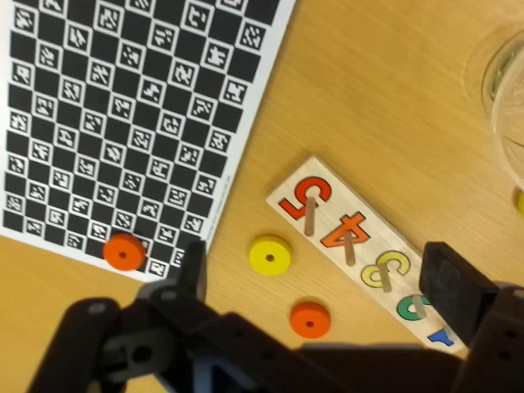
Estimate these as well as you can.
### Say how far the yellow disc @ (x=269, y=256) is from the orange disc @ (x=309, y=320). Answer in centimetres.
approx. 7.3 centimetres

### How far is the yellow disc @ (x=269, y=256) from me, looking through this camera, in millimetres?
approx. 353 millimetres

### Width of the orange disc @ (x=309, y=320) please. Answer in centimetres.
approx. 3.7 centimetres

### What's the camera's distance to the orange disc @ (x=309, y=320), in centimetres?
approx. 36.7 centimetres

